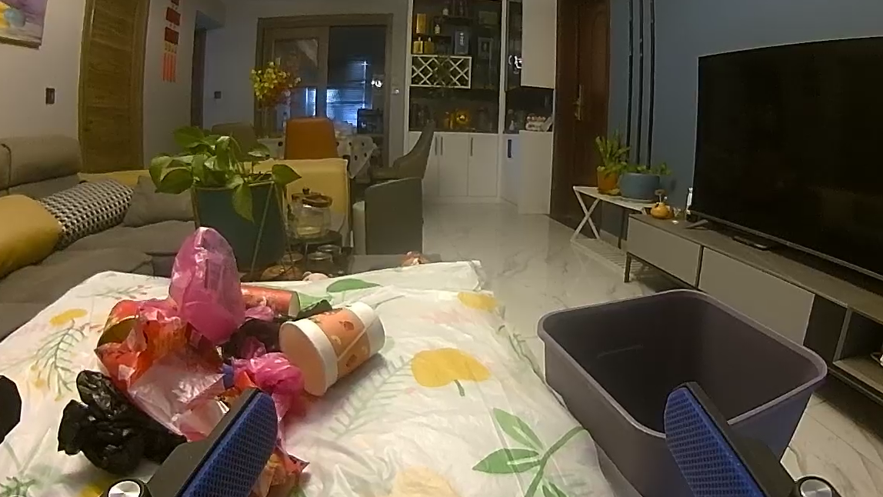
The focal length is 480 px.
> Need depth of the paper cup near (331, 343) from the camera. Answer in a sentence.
The paper cup near (331, 343) has a depth from the camera of 0.372 m.
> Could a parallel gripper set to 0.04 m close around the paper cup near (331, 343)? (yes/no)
no
